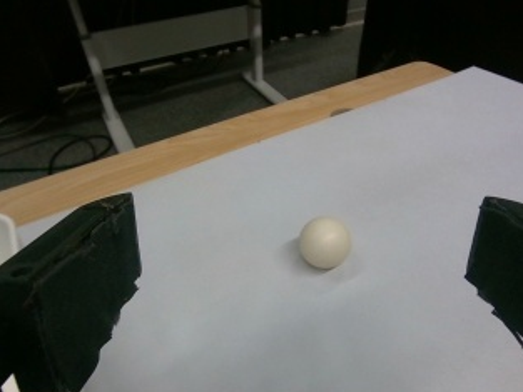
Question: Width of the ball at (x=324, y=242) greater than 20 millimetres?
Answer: Yes.

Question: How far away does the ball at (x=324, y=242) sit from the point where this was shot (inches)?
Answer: 10.5 inches.

